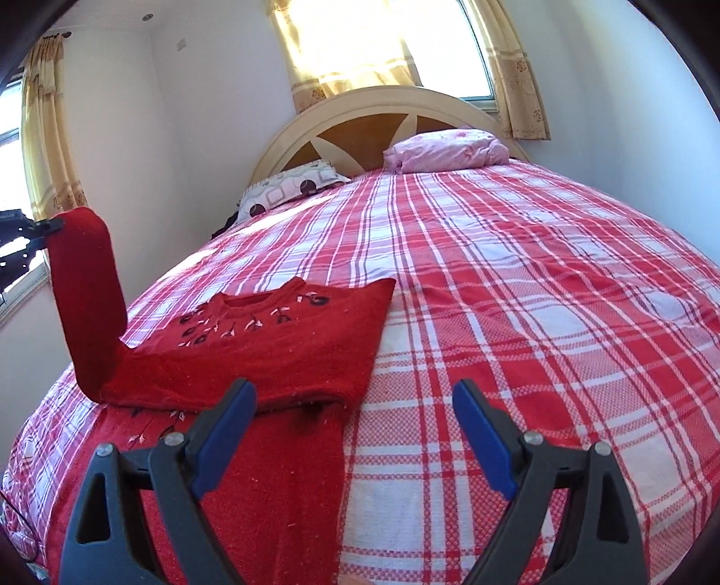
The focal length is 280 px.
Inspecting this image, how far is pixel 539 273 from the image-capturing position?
259 mm

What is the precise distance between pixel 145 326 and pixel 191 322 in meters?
0.20

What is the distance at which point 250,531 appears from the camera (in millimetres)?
107

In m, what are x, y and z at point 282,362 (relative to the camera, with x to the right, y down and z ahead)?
(-0.059, 0.047, 0.224)

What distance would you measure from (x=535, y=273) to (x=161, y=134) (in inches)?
95.06

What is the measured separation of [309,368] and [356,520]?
11.8 centimetres

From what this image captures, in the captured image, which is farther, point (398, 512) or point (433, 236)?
point (433, 236)

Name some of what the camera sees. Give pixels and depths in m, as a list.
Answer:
- patterned pillow [293, 185]: 1.190 m
- pink pillow [450, 149]: 0.966 m
- headboard [383, 101]: 1.212 m
- sweater [279, 342]: 0.263 m

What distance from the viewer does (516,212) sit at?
0.44 m

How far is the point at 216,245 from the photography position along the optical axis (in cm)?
89.5

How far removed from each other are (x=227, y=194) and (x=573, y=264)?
204.7cm

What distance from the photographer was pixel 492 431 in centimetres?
7.3

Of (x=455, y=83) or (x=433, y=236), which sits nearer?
(x=433, y=236)

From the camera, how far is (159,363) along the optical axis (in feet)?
0.91

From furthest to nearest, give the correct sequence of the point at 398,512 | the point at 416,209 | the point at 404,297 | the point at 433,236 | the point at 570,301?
the point at 416,209
the point at 433,236
the point at 404,297
the point at 570,301
the point at 398,512

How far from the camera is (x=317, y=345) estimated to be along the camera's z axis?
0.22 meters

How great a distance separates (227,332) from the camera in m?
0.32

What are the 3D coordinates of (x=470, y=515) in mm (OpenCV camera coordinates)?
(57, 100, 95)
